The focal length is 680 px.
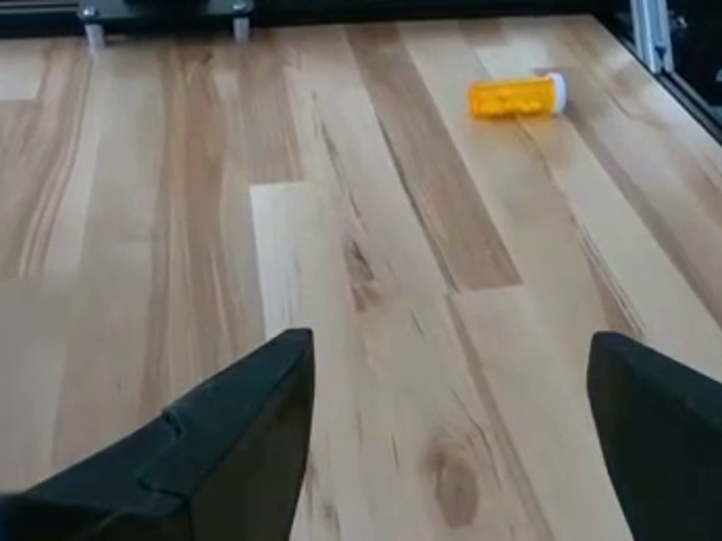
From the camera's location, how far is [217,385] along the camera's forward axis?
8.4 centimetres

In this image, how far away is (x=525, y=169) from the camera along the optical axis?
41.3 centimetres

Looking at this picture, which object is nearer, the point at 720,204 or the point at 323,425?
the point at 323,425

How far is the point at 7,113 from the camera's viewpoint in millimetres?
439

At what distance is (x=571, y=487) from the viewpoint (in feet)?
0.863

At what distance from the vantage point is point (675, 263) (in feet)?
1.165

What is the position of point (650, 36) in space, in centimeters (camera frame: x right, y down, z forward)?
(22.8, -18.5, 51.1)

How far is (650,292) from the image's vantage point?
0.339m

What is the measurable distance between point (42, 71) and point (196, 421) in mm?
478

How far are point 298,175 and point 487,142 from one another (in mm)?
126

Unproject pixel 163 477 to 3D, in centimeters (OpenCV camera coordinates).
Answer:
(-1.8, 1.9, 6.3)

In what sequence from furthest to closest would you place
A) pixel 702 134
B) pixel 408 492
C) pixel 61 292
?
pixel 702 134 > pixel 61 292 > pixel 408 492

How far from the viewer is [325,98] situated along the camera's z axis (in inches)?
18.26

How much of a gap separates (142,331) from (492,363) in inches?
6.30

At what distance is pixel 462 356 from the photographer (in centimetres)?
30.8

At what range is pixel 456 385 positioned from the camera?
0.973 feet

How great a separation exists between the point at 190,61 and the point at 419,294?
0.276m

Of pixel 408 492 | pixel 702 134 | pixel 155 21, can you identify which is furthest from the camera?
pixel 155 21

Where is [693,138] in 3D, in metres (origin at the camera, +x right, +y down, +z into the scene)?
(0.228, -0.090, 0.443)

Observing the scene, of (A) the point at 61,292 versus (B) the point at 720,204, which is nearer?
(A) the point at 61,292

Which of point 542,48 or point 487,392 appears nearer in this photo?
point 487,392

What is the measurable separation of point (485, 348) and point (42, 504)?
0.934 ft

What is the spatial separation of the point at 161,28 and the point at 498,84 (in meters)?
0.257
